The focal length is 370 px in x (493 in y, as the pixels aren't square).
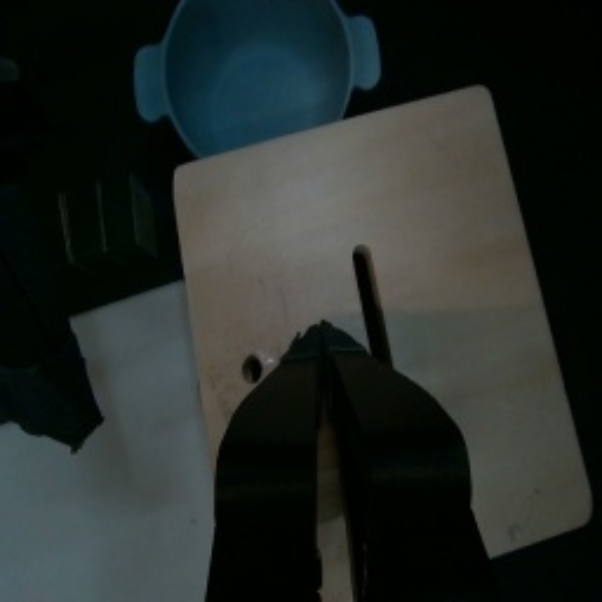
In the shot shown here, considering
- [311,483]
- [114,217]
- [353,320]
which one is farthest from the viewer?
[114,217]

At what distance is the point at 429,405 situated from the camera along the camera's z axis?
8.3 centimetres

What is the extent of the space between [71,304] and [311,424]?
0.25 metres

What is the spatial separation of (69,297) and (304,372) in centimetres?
23.8

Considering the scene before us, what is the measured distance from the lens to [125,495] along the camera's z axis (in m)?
0.25

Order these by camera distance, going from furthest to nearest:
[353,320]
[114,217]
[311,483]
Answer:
1. [114,217]
2. [353,320]
3. [311,483]

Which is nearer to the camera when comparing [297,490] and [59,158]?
[297,490]

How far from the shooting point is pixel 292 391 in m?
0.09

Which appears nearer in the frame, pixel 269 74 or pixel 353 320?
pixel 353 320

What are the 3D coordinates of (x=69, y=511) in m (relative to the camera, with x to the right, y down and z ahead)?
(-0.155, 0.106, 0.244)

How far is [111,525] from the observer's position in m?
0.24

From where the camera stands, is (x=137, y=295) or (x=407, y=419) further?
(x=137, y=295)

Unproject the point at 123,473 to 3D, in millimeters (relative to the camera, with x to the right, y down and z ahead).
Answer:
(-121, 88, 249)

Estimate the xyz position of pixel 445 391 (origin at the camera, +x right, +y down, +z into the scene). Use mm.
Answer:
(54, 25, 136)

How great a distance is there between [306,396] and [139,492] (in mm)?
208

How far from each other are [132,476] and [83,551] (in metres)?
0.05

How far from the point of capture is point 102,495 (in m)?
0.25

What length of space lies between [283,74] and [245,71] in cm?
3.0

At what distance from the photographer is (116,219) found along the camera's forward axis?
241 mm

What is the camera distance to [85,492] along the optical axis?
0.25 meters

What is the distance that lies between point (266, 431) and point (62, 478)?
9.43 inches

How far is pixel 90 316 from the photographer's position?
26.3 cm

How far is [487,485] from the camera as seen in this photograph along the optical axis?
0.437 feet
